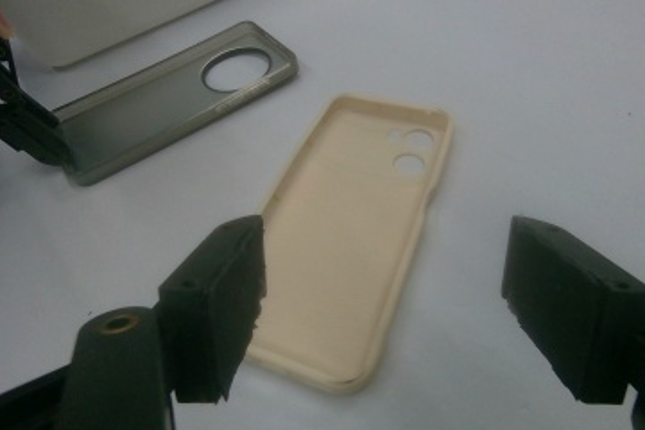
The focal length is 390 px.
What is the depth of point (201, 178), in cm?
23.2
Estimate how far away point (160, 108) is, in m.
0.27
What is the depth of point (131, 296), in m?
0.19
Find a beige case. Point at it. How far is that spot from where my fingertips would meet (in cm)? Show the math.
Where the fingertips would meet: pixel (381, 237), depth ≈ 11.2 cm
Beige case: pixel (344, 208), depth ≈ 21.0 cm
Forward = object depth - fingertip depth = 21.0 - 11.2 = 9.8 cm
Right of the fingertips ≈ -1.2 cm
Down from the fingertips ≈ -1.0 cm
Distance = √(forward² + right² + down²) = √(9.8² + (-1.2)² + (-1.0)²) = 9.9 cm
